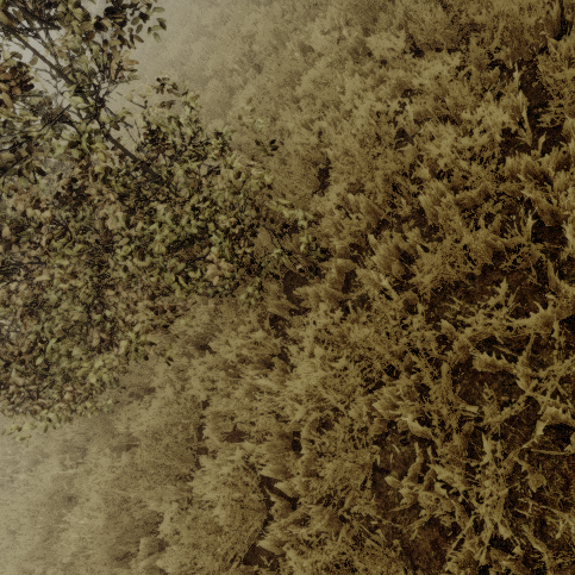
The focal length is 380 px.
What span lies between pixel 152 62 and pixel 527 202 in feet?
37.1

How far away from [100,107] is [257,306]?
8.06 ft

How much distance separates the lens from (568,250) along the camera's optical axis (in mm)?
2705

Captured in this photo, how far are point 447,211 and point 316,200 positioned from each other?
1671 mm

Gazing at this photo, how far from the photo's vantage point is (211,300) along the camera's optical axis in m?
5.01

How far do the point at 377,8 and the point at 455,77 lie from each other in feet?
6.16

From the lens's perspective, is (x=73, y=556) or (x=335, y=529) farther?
(x=73, y=556)

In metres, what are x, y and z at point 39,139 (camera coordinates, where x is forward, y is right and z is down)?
(2.43, -1.52, -0.92)

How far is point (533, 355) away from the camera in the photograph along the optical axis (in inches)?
105

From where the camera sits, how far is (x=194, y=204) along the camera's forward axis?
10.2 ft

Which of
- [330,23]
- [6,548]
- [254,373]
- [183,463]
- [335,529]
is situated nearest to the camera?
[335,529]

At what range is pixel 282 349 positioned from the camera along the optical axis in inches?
168

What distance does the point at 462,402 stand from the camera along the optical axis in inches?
109

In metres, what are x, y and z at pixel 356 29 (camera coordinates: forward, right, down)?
(4.98, 0.96, -3.57)

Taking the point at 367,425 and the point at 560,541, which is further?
the point at 367,425

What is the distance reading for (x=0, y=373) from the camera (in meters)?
3.28

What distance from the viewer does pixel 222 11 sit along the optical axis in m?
9.06

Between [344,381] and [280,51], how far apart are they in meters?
5.53

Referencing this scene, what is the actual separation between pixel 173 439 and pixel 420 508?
2.72 meters

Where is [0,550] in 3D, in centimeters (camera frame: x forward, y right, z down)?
(625, -421, 387)

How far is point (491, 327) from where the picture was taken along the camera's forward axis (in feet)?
8.27

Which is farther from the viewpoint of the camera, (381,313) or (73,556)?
(73,556)

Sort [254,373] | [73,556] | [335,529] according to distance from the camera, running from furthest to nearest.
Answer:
[73,556]
[254,373]
[335,529]
